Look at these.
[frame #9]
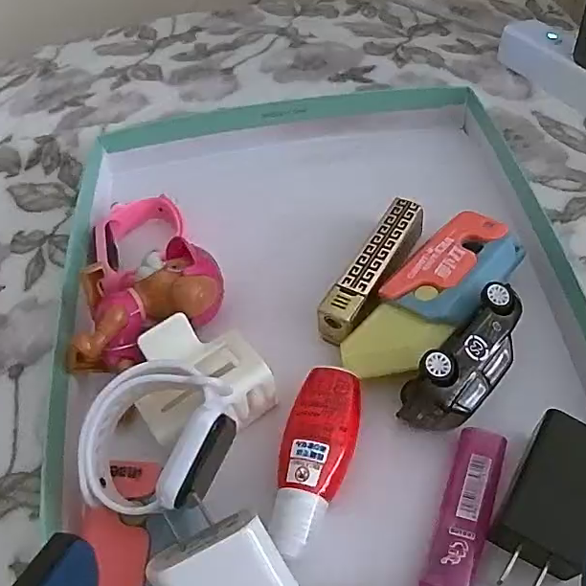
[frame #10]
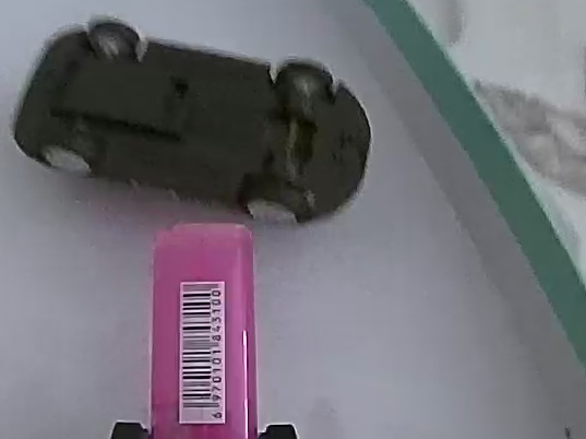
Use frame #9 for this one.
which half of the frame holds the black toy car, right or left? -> Right
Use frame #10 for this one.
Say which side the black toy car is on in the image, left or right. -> Left
